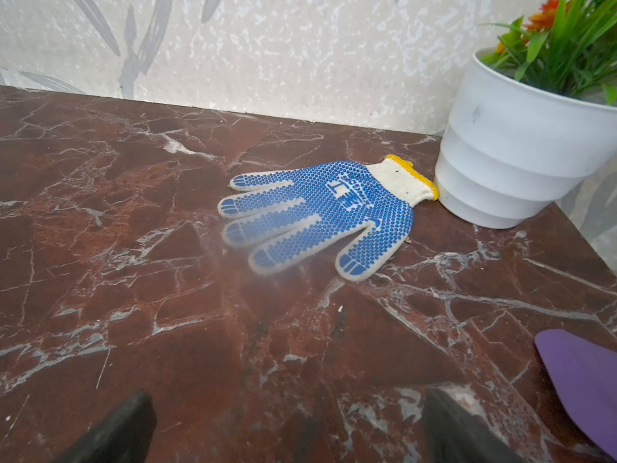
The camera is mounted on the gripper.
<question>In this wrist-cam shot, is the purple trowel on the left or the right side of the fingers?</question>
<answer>Right, as far as I can tell.</answer>
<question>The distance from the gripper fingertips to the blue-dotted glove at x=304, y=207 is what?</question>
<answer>Looks like 7.5 inches.</answer>
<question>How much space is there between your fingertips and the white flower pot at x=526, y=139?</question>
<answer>Something like 9.3 inches.</answer>
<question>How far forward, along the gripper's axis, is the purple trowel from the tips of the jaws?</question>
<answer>About 2.2 inches along the axis.</answer>
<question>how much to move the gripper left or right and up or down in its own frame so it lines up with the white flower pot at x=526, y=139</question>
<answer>Shift 6.8 inches right and 2.5 inches up.</answer>
